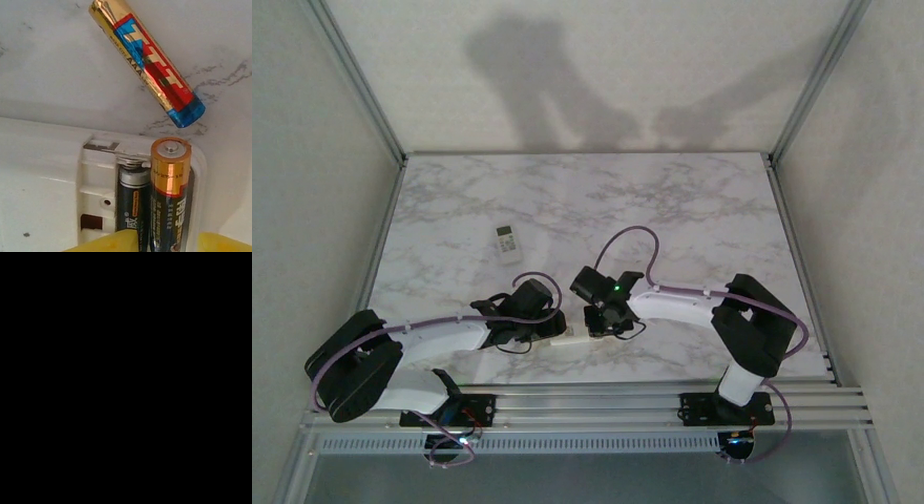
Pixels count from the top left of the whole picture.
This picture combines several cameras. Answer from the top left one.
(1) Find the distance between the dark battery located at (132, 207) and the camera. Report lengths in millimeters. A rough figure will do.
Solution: 90 mm
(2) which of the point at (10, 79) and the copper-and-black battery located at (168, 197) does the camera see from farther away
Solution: the point at (10, 79)
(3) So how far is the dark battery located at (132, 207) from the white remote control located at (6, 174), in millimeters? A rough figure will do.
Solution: 39 mm
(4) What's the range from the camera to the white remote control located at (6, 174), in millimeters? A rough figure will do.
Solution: 94 mm
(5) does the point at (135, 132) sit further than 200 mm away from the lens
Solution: no
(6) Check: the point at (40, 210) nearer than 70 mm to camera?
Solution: no
